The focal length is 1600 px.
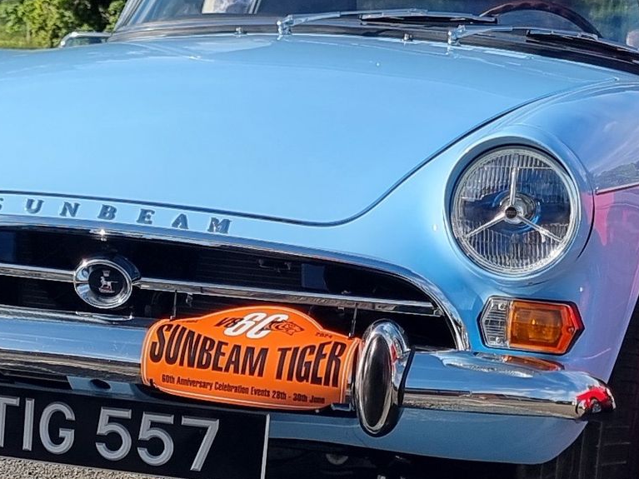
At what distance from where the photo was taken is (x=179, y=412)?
2.97 m

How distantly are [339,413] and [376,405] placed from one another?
0.41ft

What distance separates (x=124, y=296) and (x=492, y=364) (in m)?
0.69

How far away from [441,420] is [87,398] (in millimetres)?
673

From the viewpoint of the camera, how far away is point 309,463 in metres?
3.54

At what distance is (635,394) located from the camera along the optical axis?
306 centimetres

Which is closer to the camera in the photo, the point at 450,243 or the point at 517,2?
the point at 450,243

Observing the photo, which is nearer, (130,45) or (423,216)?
(423,216)

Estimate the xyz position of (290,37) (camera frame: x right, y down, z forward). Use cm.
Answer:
(-7, -50, 398)

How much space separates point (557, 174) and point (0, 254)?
108 centimetres

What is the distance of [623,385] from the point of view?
305 cm

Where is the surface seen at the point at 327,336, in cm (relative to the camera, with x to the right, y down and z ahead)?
(1, 17, 283)

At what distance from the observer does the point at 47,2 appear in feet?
156

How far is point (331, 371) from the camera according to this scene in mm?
2801

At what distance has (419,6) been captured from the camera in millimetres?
4209

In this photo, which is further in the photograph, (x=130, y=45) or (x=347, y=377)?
(x=130, y=45)

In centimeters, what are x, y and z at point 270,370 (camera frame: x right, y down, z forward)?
(-9, 23, 282)

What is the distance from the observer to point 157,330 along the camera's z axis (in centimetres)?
289

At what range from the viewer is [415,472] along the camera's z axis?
3230mm

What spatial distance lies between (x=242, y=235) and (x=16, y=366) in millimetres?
487

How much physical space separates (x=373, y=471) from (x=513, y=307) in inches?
24.9
